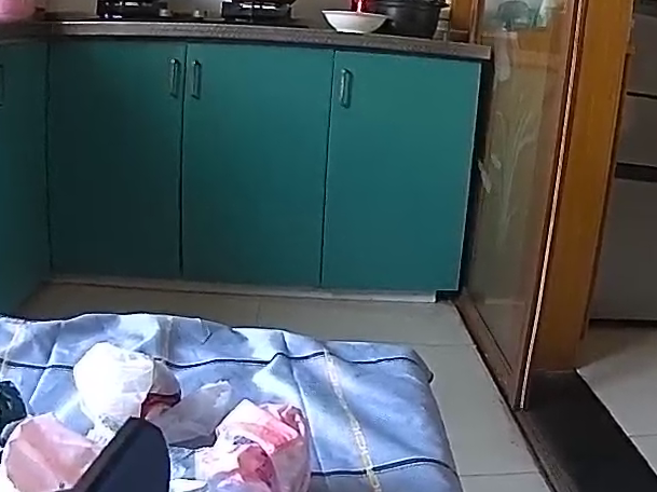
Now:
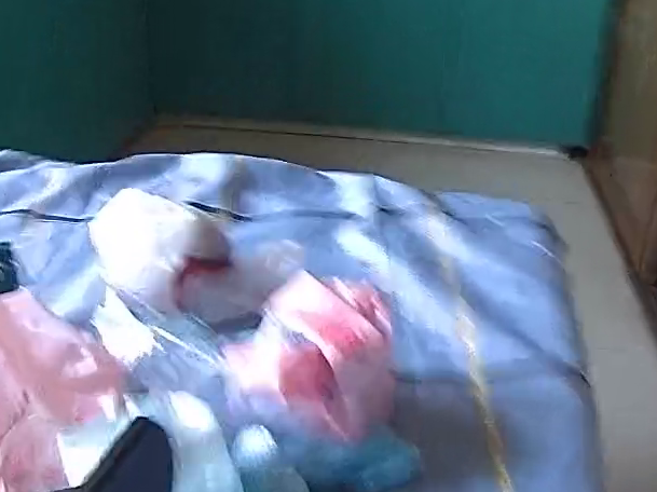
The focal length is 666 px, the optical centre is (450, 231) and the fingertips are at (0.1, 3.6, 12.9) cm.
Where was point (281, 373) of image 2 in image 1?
[238, 464]
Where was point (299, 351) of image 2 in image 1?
[248, 449]
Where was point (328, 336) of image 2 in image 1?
[267, 439]
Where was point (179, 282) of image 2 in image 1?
[144, 411]
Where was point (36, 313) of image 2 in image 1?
[60, 430]
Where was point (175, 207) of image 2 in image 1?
[135, 356]
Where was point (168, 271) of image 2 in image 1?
[137, 403]
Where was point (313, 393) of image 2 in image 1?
[259, 479]
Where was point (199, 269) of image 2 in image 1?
[158, 402]
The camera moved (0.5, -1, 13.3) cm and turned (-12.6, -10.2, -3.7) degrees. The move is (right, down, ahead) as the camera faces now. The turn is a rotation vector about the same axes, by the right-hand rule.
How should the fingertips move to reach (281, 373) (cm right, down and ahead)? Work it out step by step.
In image 1: (238, 464)
Lens distortion: too large to triangulate
Depth by eye: about 24.1 cm
Right of the camera: about -6.4 cm
Down from the camera: about 5.4 cm
Offset = (right, down, depth) - fingertips = (-6.4, 5.4, 24.1) - (0.1, 3.6, 12.9) = (-6.5, 1.8, 11.2) cm
Would closing now pinch that exact spot? no
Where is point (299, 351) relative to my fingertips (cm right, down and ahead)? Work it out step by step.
In image 1: (248, 449)
Lens distortion: too large to triangulate
Depth by eye: about 25.1 cm
Right of the camera: about -5.9 cm
Down from the camera: about 4.7 cm
Offset = (right, down, depth) - fingertips = (-5.9, 4.7, 25.1) - (0.1, 3.6, 12.9) = (-6.0, 1.1, 12.2) cm
Would closing now pinch that exact spot? no
